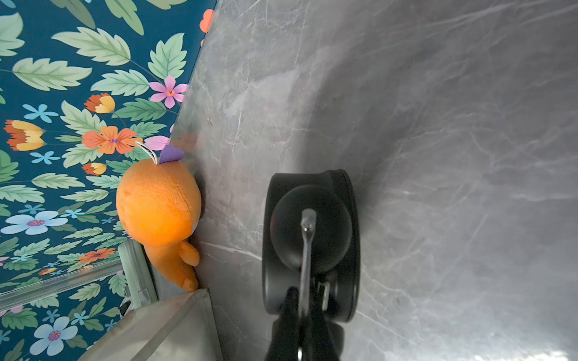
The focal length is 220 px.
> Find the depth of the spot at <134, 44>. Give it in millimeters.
278 millimeters
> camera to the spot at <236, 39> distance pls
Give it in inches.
10.0 inches
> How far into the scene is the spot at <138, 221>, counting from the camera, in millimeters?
278 millimeters
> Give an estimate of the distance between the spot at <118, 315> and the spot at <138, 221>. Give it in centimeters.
72.0 centimeters
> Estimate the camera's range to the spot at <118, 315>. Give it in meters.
0.758 meters
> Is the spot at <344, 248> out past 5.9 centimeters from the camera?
Yes
